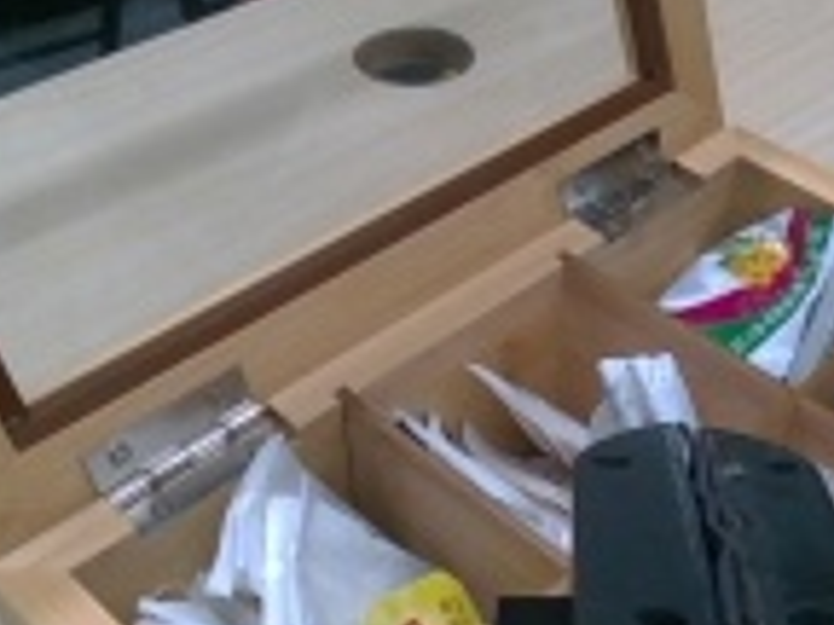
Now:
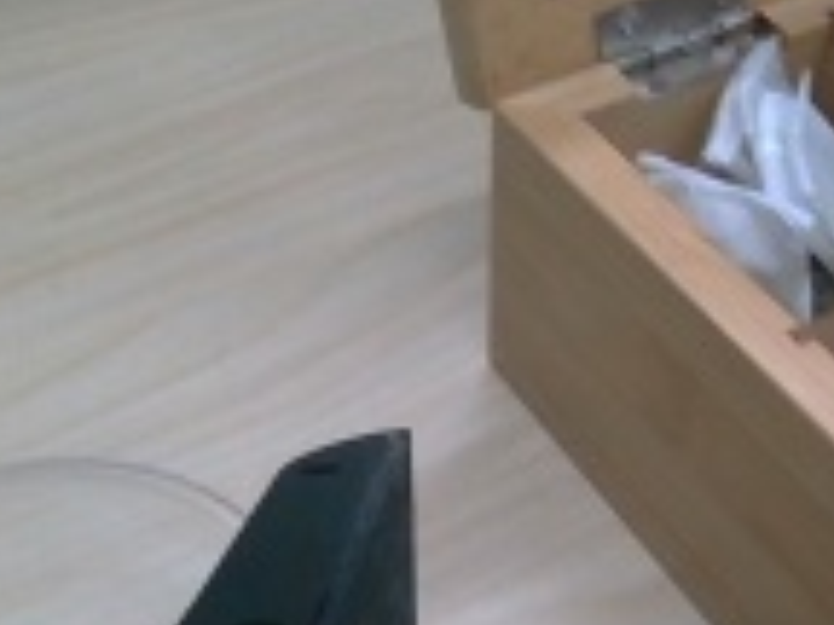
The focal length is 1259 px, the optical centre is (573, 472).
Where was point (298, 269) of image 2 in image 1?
out of view
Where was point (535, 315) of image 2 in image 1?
out of view
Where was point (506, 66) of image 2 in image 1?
out of view
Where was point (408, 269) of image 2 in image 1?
out of view
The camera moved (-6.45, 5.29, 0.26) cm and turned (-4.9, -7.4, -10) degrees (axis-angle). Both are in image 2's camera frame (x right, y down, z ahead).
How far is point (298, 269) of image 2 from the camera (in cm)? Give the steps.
Match in image 1: out of view, so can't triangulate
Estimated depth: about 31.7 cm
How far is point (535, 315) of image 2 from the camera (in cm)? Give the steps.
Match in image 1: out of view, so can't triangulate
Estimated depth: about 26.7 cm
